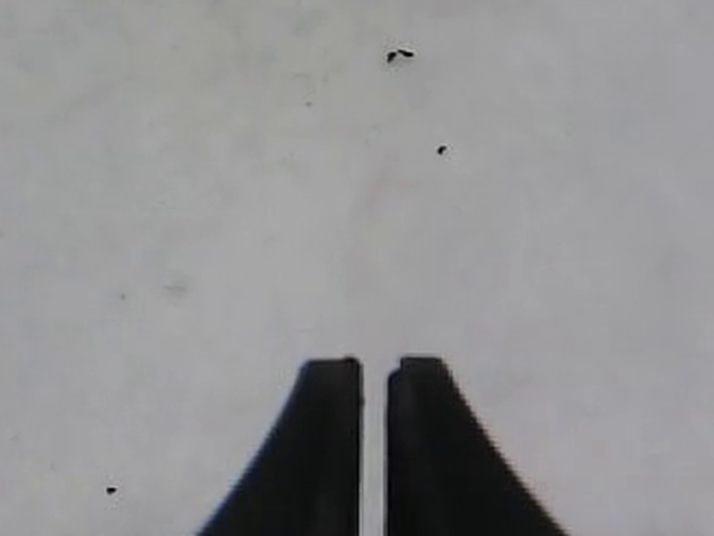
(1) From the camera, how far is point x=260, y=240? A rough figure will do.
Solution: Approx. 35 cm.
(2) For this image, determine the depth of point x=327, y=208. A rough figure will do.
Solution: Approx. 36 cm.
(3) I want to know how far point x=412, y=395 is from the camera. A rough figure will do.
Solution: Approx. 10 cm.
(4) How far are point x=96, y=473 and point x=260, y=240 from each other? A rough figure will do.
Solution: Approx. 9 cm.
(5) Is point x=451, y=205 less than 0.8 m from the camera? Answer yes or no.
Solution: Yes.
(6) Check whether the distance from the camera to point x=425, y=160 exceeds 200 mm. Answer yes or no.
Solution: Yes.
